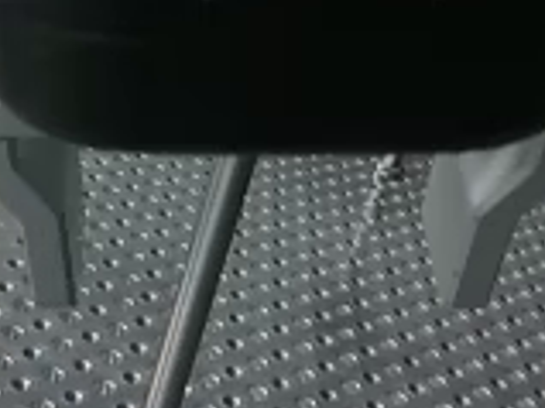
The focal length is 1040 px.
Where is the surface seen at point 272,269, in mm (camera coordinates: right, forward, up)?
(0, 503, -31)

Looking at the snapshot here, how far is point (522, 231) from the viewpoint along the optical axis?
2.064 feet

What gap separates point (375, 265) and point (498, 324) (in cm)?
6.6

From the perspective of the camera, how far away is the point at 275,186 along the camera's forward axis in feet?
1.932

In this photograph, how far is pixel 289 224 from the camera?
0.550 meters

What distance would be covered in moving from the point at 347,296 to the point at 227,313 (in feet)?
0.233

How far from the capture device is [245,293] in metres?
0.477

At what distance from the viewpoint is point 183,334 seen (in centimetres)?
32.2

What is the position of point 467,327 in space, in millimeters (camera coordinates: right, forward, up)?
(93, 508, -59)

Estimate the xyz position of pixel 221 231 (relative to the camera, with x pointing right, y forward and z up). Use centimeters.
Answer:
(-1.5, 30.6, -0.8)

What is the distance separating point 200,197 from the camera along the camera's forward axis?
1.806ft

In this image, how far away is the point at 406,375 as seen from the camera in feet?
1.493

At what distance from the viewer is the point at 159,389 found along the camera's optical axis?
333mm

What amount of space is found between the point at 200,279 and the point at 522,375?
22.5 centimetres

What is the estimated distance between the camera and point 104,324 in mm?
422
